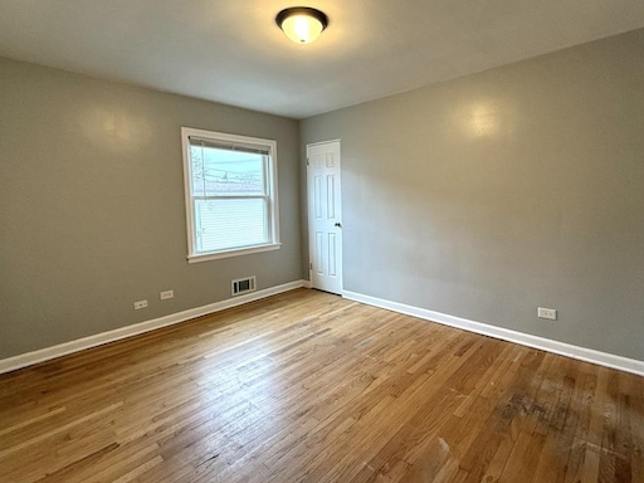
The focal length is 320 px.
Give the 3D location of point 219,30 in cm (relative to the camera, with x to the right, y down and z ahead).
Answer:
(-70, -146, 218)

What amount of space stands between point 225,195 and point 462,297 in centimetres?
302

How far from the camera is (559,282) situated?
2656mm

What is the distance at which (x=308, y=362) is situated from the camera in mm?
2747

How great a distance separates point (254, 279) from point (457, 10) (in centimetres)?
367

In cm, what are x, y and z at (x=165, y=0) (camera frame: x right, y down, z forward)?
(-91, -141, 185)

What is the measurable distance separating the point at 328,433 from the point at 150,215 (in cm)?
279

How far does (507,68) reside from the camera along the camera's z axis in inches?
106

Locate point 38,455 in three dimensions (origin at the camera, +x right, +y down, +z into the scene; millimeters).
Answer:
(-1513, 1140, 1904)

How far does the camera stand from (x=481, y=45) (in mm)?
2365

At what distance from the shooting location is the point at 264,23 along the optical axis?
6.81ft

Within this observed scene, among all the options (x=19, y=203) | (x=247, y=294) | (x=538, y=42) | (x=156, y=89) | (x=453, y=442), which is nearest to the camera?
(x=453, y=442)

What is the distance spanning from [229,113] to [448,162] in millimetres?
2686

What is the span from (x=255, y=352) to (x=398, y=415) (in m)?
1.38

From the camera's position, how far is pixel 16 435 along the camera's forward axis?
2.06 meters

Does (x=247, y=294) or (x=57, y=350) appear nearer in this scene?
(x=57, y=350)

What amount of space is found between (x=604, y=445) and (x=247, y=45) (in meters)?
3.41

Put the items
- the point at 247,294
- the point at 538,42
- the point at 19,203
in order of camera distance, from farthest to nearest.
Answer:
the point at 247,294
the point at 19,203
the point at 538,42

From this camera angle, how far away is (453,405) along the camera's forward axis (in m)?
2.14

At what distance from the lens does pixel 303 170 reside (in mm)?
4771

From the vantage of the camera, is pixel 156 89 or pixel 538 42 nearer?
pixel 538 42

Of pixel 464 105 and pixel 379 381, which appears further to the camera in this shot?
pixel 464 105

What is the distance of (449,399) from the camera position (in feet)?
7.25
